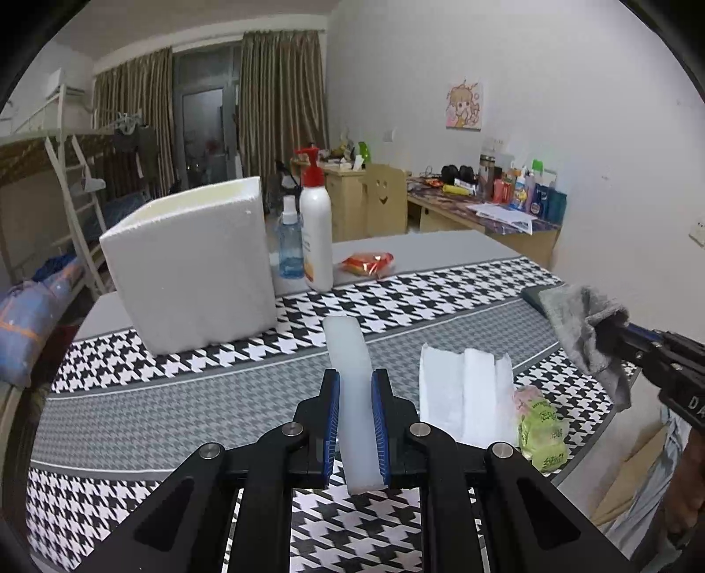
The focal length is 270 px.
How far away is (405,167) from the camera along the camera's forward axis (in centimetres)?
189.0

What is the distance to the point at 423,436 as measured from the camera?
0.248 feet

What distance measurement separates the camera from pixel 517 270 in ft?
1.55

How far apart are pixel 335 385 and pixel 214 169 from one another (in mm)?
3960

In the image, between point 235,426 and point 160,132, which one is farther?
point 160,132

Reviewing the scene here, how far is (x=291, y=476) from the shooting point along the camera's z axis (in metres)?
0.07

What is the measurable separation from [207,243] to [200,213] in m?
0.03

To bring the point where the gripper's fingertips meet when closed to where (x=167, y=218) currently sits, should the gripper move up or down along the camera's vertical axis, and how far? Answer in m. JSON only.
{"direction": "up", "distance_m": 0.114}

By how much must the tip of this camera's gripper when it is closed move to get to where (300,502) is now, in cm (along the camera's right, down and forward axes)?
(-3.8, 10.6, 2.5)

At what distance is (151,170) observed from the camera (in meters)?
2.31

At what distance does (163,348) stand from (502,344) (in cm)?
41.2

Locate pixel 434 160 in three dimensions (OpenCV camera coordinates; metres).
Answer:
(0.537, -0.986, 1.579)

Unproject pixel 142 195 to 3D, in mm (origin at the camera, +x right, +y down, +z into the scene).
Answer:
(-2652, -1399, 2401)

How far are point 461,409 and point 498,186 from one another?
45.90 inches

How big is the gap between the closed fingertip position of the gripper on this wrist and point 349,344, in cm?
2.3

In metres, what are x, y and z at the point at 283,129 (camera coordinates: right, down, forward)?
(-0.941, -2.345, 2.942)

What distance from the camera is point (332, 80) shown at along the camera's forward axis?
261.0cm

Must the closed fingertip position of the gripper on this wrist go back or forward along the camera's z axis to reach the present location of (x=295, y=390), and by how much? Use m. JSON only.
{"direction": "forward", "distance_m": 0.113}

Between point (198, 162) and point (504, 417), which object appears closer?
point (504, 417)

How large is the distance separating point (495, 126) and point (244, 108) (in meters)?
3.08

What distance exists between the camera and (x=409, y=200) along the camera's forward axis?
104.9cm

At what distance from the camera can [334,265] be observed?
0.46 meters

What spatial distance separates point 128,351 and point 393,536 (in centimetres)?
36.8

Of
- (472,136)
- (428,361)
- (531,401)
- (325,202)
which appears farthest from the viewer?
(472,136)

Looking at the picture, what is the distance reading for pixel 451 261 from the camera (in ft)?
1.59

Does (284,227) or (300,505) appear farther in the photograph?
(284,227)

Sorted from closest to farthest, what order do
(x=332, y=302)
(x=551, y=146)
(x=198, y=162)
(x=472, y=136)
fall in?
(x=332, y=302) < (x=551, y=146) < (x=472, y=136) < (x=198, y=162)
